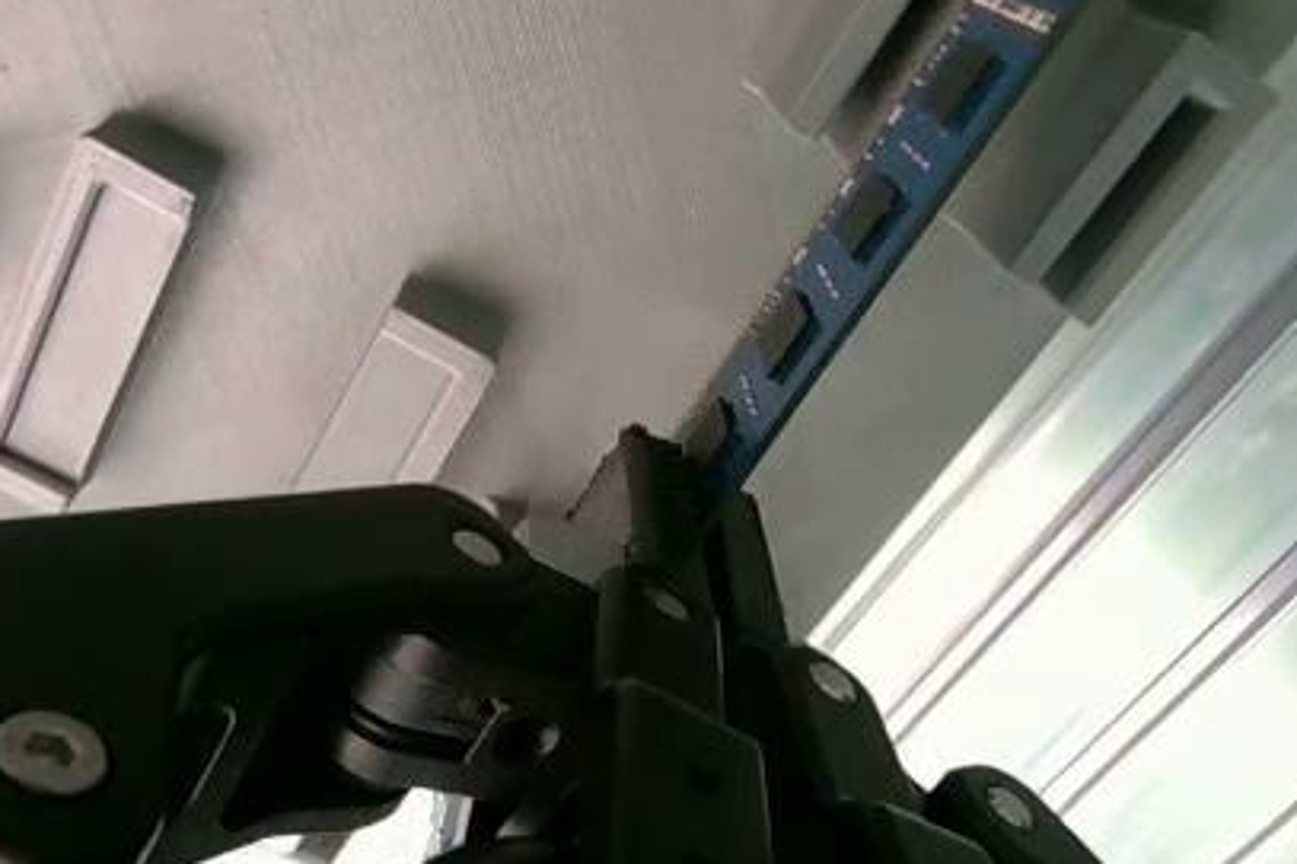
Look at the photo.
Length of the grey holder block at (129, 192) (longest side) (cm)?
6.0
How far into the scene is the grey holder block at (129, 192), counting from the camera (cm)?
17.3
